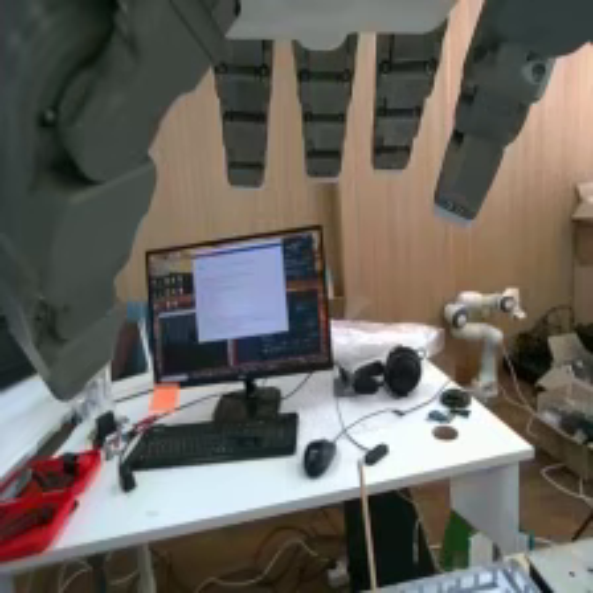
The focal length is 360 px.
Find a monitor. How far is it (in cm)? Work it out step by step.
Position in the image: (242, 311)
Edges: (150, 332), (327, 317)
Span in pixels = √((327 − 150)² + (332 − 317)²) = 178 px
Actual span ≈ 52.6 cm
Depth = focal length × actual span ÷ span in pixels = 360 × 52.6 ÷ 178 = 106.4 cm
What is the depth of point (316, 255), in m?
1.054
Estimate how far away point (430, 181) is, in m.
2.531
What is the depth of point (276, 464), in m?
0.840
